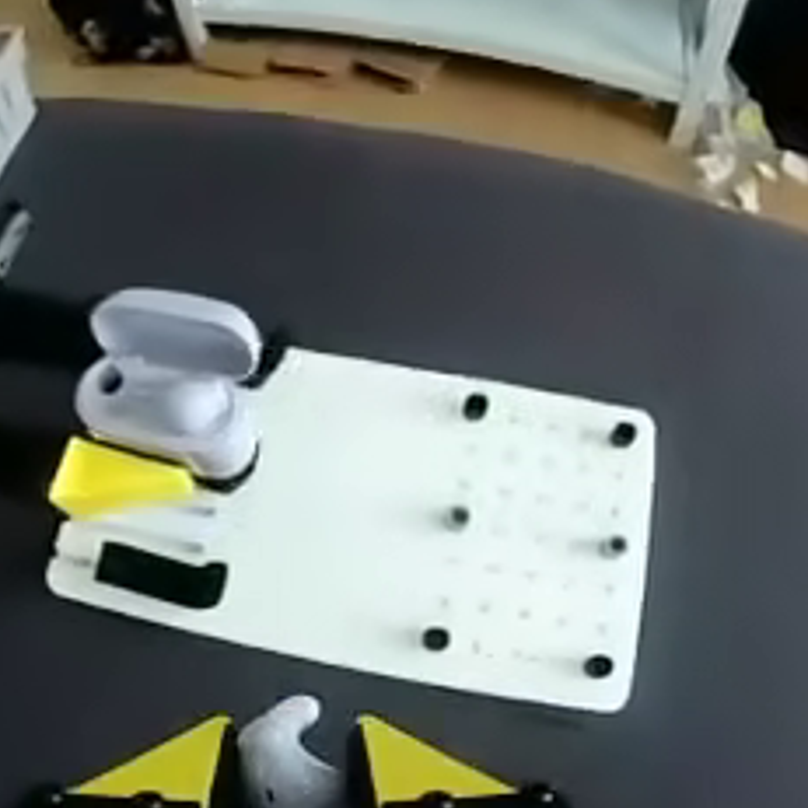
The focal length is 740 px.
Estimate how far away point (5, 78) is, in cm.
44.6
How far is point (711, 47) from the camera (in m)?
1.12
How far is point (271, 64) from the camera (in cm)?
149.9
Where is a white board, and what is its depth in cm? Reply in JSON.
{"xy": [348, 557], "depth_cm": 35.8}
